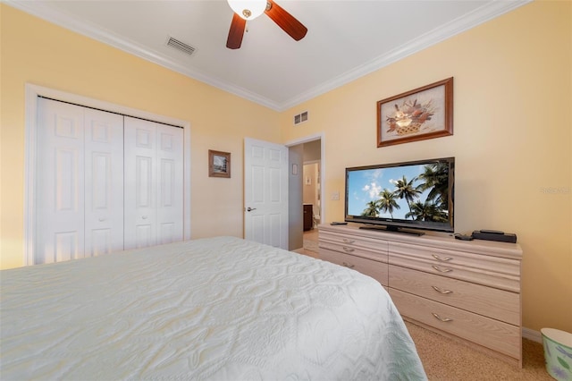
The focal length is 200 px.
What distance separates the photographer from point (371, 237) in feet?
7.02

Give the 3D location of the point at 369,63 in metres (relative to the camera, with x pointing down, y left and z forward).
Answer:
(-1.64, -1.07, 2.62)

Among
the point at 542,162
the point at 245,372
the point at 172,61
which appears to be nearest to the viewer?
the point at 245,372

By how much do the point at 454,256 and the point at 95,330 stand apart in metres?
2.22

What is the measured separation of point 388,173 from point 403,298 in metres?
1.22

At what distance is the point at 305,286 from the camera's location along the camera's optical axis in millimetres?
1002

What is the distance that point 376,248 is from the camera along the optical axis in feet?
6.88

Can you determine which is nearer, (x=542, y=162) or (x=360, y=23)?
(x=542, y=162)

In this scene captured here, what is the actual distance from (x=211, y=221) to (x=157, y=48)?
2.24m

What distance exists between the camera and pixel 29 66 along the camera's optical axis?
1852 mm

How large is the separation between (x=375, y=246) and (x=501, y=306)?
925 millimetres

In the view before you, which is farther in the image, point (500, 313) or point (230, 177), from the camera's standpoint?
point (230, 177)

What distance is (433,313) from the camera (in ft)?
5.71

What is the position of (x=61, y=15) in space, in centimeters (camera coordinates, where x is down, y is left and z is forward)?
(-166, 214, 194)

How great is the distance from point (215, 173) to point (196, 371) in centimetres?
276

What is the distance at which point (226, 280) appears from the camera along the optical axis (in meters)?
1.09

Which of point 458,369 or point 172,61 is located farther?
point 172,61

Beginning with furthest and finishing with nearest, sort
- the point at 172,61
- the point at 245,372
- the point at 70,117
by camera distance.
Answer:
the point at 172,61 > the point at 70,117 > the point at 245,372

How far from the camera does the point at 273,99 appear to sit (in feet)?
12.0

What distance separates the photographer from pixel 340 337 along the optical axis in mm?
777

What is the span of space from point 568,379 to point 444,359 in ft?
2.11

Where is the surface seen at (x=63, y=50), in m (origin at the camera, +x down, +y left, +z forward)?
(-1.38, 2.19, 2.01)

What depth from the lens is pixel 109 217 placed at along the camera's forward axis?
2199 mm
